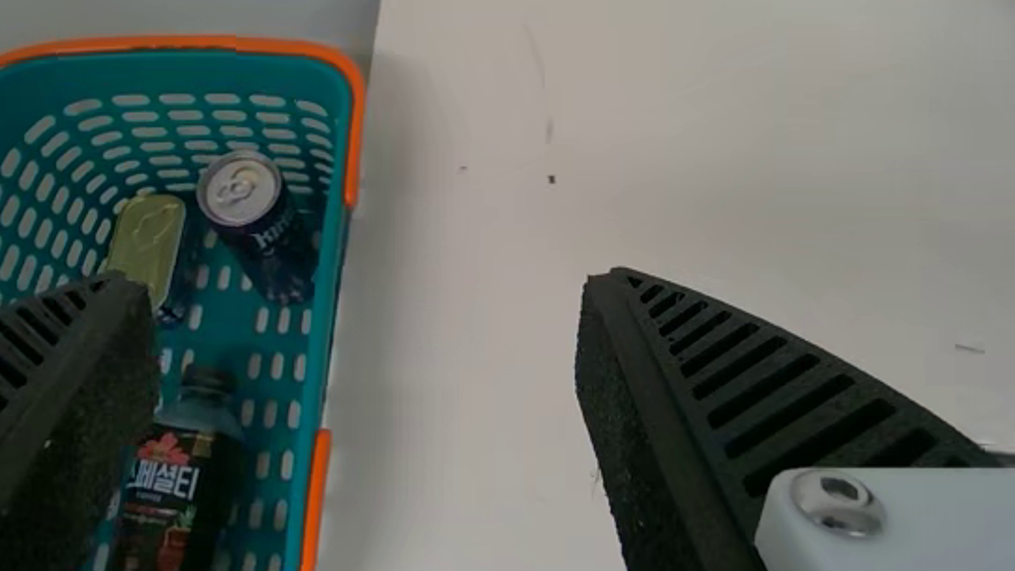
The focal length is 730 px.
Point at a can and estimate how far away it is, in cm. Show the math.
Position in the image: (242, 193)
Endpoints: (233, 249), (295, 207)
Size in the image = sqrt((295 - 233)^2 + (249 - 207)^2) = 75 px
Physical size ≈ 5.0 cm
Distance = focal length * physical size / size in the image = 730 * 5.0 / 75 = 48.7 cm
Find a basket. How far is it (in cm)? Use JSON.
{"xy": [55, 131], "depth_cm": 52.9}
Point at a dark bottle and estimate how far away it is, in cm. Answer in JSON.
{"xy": [184, 483], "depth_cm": 47.7}
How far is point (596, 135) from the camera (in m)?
0.484
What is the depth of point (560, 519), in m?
0.388
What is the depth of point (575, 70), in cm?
50.7
